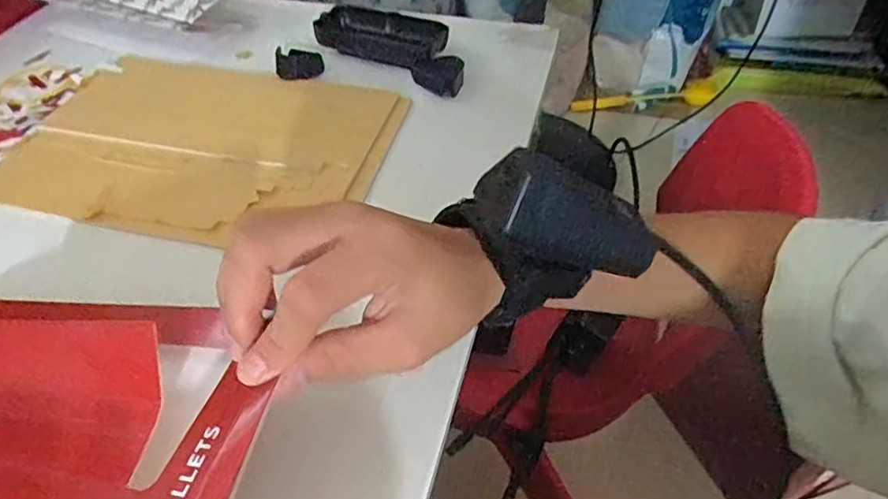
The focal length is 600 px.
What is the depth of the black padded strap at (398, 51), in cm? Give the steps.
Endpoints: (314, 20), (463, 85)
Real size ~ 13.6 cm
Size in the image = sqrt((463 - 314)**2 + (85 - 20)**2) = 163 px
Distance from the camera = focal length * real size / size in the image = 600 * 13.6 / 163 = 50.1 cm
